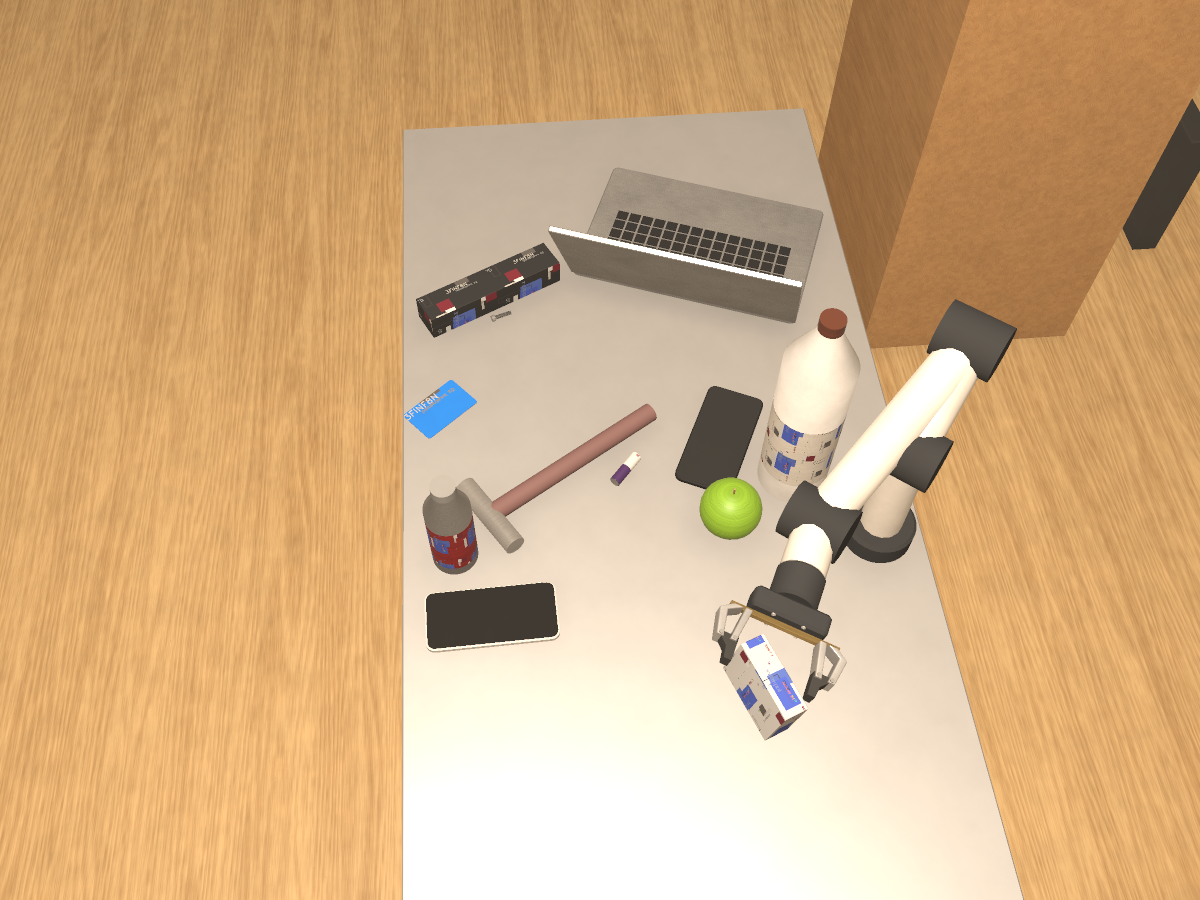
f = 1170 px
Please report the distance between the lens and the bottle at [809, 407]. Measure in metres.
about 1.33 m
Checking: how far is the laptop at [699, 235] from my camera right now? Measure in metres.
about 1.74 m
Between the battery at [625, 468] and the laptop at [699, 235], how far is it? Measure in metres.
about 0.43 m
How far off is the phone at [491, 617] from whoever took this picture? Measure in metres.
about 1.40 m
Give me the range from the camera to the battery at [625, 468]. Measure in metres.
about 1.51 m
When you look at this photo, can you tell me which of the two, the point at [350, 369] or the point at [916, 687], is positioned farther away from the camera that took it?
the point at [350, 369]
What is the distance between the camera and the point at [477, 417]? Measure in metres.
about 1.57 m
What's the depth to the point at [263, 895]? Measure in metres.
about 2.00 m
